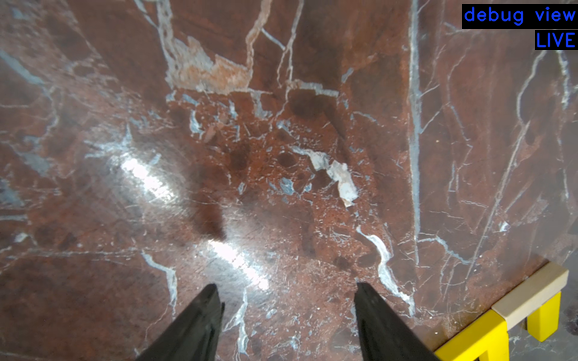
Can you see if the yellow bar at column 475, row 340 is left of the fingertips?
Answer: No.
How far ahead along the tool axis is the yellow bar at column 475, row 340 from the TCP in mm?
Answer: Roughly 59 millimetres.
